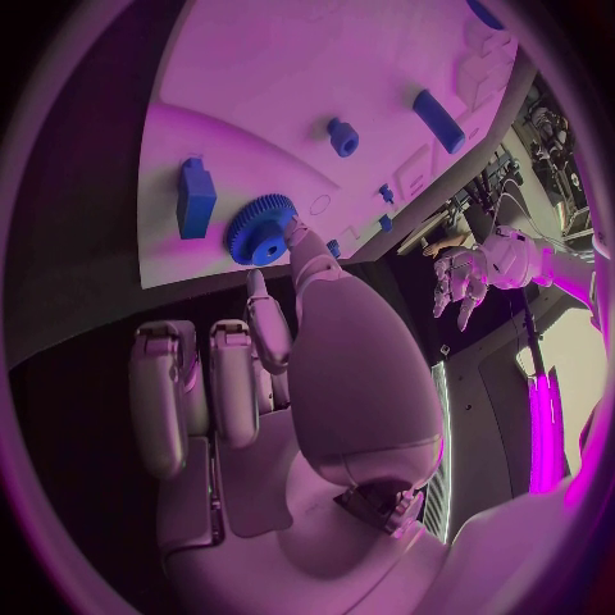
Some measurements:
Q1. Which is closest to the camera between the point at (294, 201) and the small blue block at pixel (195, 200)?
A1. the small blue block at pixel (195, 200)

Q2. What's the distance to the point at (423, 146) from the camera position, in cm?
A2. 13.8 cm

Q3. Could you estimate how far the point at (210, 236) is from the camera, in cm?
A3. 11.4 cm

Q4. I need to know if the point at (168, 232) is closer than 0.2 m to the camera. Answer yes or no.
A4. yes

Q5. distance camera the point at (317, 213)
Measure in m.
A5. 0.167 m

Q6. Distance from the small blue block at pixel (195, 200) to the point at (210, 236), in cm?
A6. 6.1 cm

